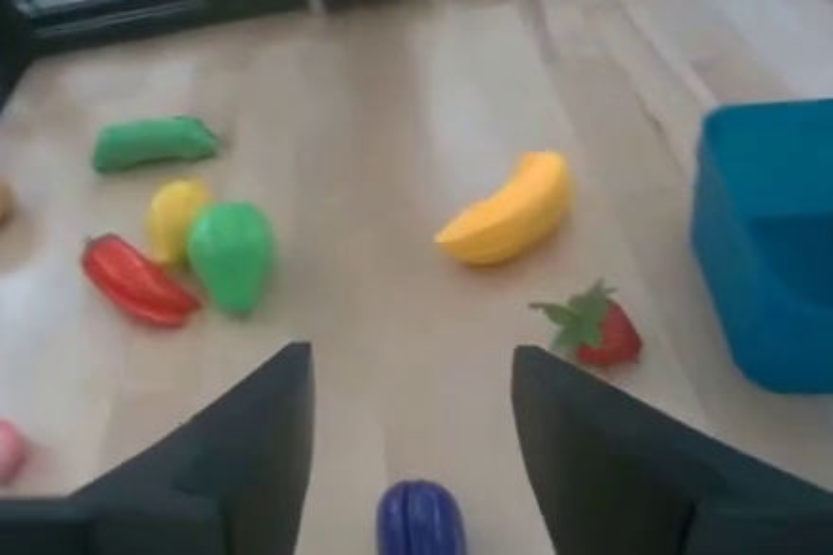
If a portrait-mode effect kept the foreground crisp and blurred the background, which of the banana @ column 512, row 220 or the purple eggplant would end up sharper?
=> the purple eggplant
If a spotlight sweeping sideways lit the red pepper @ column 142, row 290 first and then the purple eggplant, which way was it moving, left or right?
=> right
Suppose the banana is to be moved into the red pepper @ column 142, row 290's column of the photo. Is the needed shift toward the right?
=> no
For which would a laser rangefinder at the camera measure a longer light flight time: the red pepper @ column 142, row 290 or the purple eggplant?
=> the red pepper
